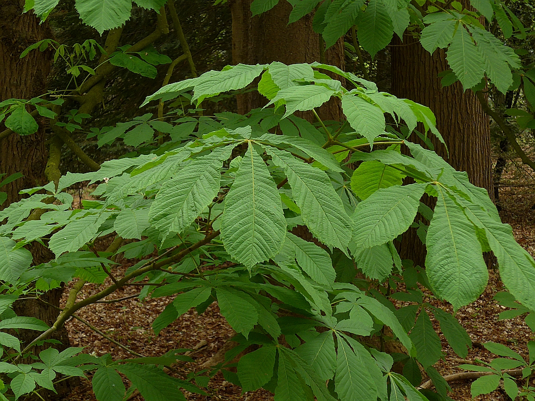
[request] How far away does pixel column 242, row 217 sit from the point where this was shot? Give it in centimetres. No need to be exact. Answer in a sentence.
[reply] The distance from the camera to pixel column 242, row 217 is 154 centimetres.
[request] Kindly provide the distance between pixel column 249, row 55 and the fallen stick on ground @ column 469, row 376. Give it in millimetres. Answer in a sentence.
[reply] In the real scene, pixel column 249, row 55 and the fallen stick on ground @ column 469, row 376 are separated by 1732 millimetres, point to point.
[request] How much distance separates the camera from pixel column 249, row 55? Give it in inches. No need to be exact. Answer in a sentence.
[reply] From the viewpoint of this photo, pixel column 249, row 55 is 104 inches away.
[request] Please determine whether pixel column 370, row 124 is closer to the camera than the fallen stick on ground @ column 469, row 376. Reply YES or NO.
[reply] YES
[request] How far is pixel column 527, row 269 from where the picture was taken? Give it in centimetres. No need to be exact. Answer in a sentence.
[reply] The camera sees pixel column 527, row 269 at a depth of 154 centimetres.
